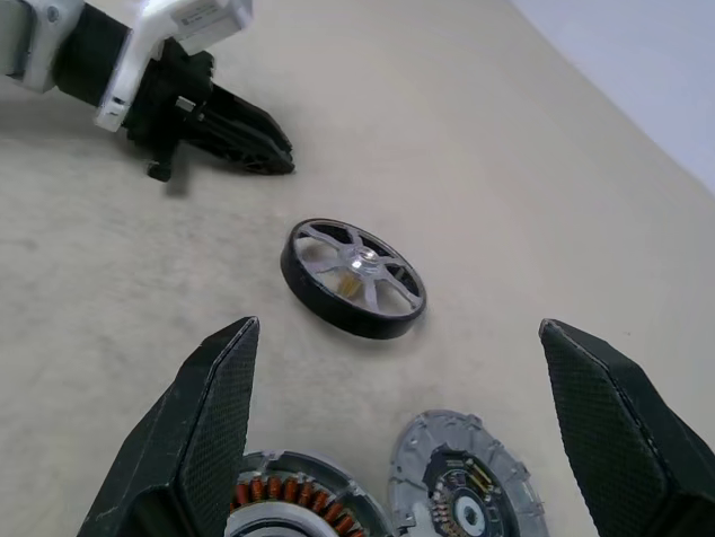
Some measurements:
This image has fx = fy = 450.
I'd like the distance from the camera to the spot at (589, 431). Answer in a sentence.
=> From the lens, the spot at (589, 431) is about 0.083 meters away.
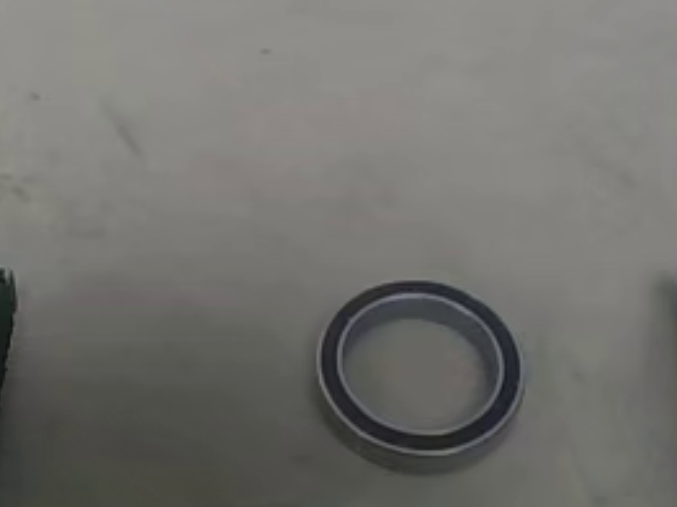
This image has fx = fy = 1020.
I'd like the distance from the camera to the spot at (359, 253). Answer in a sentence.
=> From the lens, the spot at (359, 253) is about 0.111 meters away.
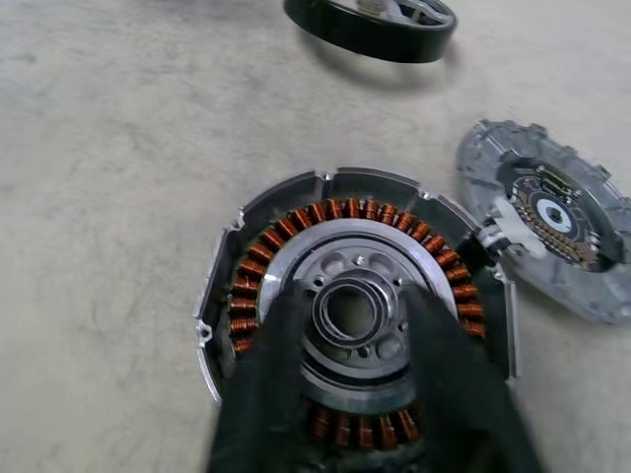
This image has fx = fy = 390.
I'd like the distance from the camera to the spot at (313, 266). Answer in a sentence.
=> From the lens, the spot at (313, 266) is about 0.109 meters away.
